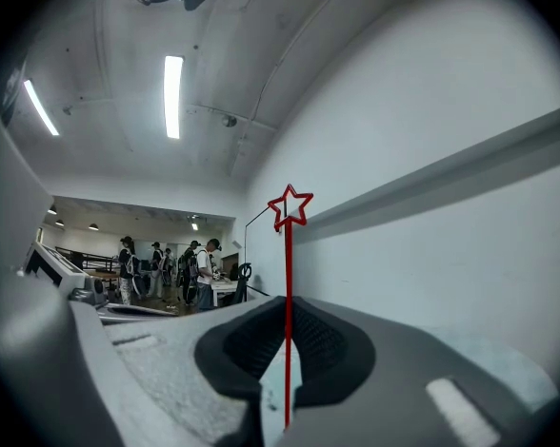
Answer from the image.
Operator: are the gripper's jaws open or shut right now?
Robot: they look closed or nearly closed, around the thin red stick.
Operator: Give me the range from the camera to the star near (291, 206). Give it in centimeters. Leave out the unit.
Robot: 140
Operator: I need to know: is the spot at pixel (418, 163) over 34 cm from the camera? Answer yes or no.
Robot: yes
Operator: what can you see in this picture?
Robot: there's a red star on a stick, dark gripper fingers, a few people in the background, white walls and bright ceiling lights.
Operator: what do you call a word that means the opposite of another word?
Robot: an antonym
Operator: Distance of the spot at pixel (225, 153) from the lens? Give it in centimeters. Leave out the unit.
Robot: 273
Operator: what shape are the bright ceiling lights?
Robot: they're long, thin strips.
